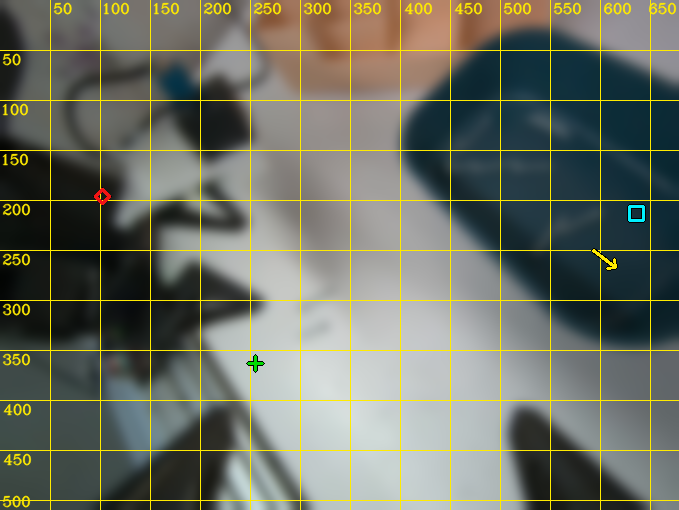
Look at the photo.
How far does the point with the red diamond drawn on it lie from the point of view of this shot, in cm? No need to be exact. It's about 18 cm away.
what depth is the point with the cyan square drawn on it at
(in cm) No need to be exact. Estimated at 22 cm.
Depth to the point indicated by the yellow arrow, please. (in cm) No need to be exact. 22 cm.
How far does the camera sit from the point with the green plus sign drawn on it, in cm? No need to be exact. Depth: 34 cm.
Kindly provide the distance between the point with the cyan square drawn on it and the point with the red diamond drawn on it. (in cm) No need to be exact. I'd say 38 cm.
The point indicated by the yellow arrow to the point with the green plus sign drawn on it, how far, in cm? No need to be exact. My estimate is 36 cm.
